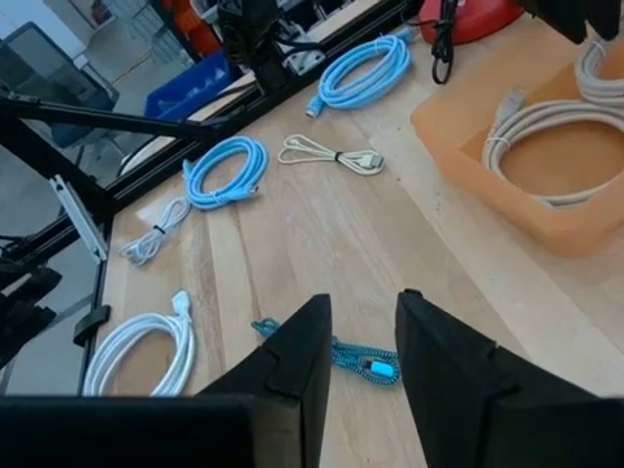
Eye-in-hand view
Q: Relative to the camera, is the spot at pixel 453,441 nearer than the spot at pixel 79,198? Answer yes or no.
A: yes
Q: between the spot at pixel 196,280 and the spot at pixel 90,164 which is further from camera
A: spot at pixel 90,164
Q: What's the camera depth reading for the spot at pixel 194,180? (Unit: centimeters)
A: 62.9
Q: Camera-to-spot at pixel 394,408 range? (Unit: centimeters)
A: 30.5
Q: How far do you reckon the spot at pixel 196,280 is from the spot at pixel 394,408? (Unit: centimeters)
A: 29.5
Q: How long would a straight line from the spot at pixel 567,164 to the spot at pixel 453,441 be? (Unit: centimeters)
A: 35.6
Q: How far away from the viewer does the spot at pixel 567,164 sit? (Unit: centimeters)
A: 35.4
